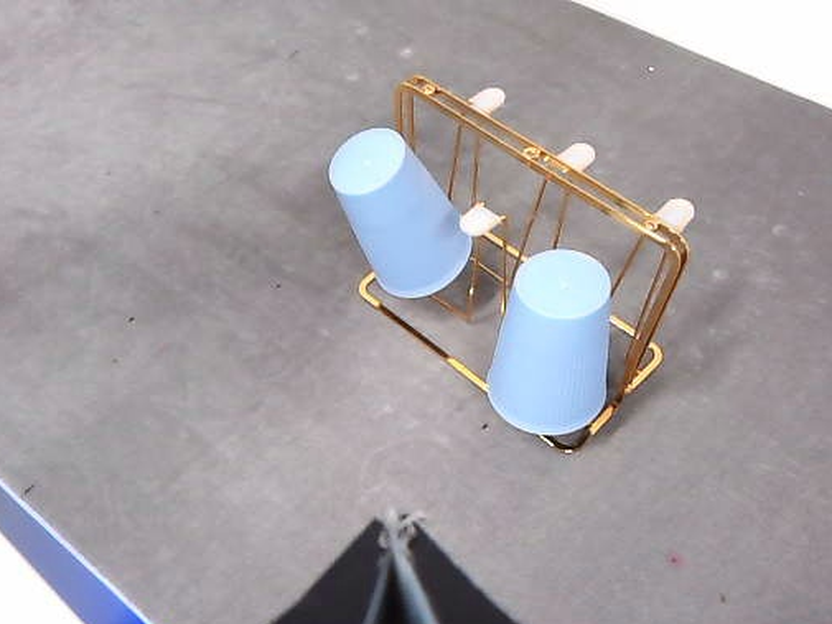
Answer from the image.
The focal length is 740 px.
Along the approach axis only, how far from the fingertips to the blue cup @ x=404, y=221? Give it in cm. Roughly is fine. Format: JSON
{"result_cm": 35}

